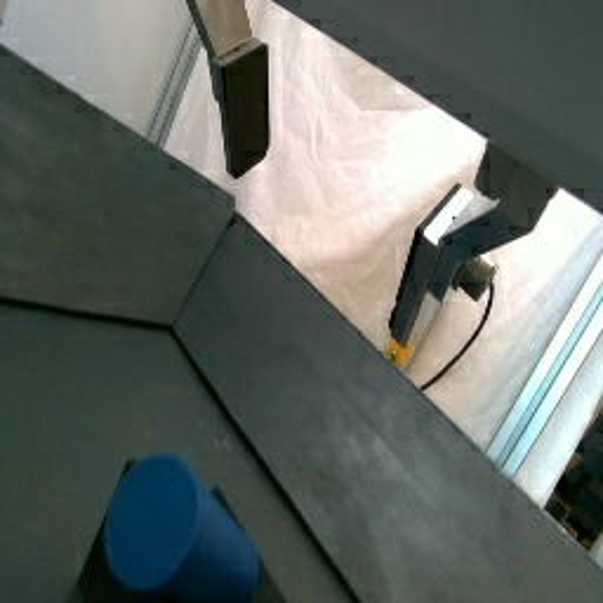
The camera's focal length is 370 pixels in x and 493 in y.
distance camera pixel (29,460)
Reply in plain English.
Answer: About 27.0 centimetres.
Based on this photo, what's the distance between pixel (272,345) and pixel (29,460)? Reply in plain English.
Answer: Roughly 30.4 centimetres in a straight line.
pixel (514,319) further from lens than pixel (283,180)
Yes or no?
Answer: No.
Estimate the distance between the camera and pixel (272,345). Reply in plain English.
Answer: Pixel (272,345) sits about 52.2 centimetres away.
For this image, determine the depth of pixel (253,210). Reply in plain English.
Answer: About 77.6 centimetres.
